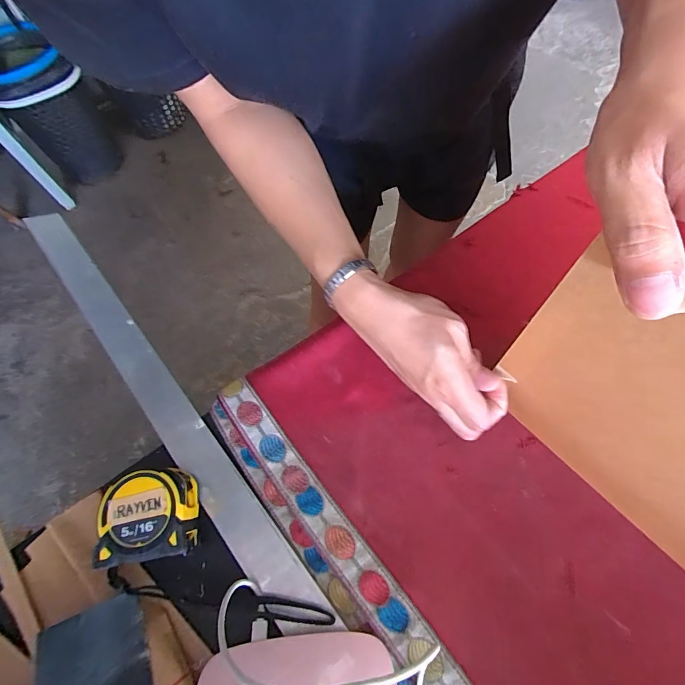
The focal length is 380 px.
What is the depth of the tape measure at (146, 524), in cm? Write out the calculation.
Edges: (96, 517), (199, 517)
Real size ≈ 7.9 cm
Size in the image = 199 − 96 = 103 px
Distance = focal length × real size / size in the image = 380 × 7.9 / 103 = 29.1 cm
